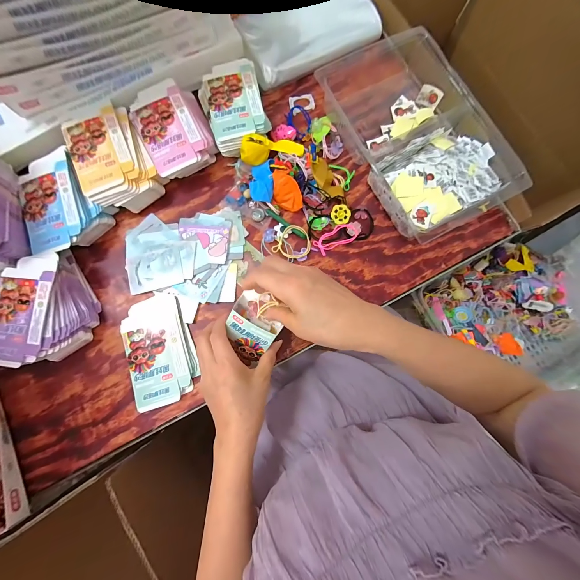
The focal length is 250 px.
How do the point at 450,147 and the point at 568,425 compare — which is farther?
the point at 450,147

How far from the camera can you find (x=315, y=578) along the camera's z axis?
177 millimetres

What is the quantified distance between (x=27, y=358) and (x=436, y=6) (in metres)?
1.14

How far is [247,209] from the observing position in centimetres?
42.8

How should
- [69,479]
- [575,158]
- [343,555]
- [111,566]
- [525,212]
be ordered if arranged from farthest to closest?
[575,158] → [111,566] → [525,212] → [69,479] → [343,555]

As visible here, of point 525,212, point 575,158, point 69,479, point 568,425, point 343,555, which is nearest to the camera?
point 343,555

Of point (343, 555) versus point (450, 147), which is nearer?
point (343, 555)

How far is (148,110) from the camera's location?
0.40 meters

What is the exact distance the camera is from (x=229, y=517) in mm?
276

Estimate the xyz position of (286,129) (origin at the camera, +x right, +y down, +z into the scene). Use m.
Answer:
(-0.006, -0.278, 0.435)

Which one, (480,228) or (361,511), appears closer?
(361,511)

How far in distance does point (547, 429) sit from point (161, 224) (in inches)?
20.90

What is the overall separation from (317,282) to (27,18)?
1.520 ft

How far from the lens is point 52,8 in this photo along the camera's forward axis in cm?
29.8

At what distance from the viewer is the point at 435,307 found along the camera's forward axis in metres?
0.64

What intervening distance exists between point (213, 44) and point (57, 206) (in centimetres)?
36.4

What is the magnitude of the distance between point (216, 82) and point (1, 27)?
25.3 cm

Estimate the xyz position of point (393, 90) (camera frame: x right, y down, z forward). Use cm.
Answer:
(19.1, -37.1, 46.7)

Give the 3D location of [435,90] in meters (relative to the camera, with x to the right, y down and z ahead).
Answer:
(0.253, -0.346, 0.436)

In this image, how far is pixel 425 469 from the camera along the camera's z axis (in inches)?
8.03

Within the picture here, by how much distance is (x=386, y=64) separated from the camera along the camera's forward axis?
18.45 inches

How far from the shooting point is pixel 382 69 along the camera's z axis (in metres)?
0.47

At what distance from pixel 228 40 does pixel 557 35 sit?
2.178 ft
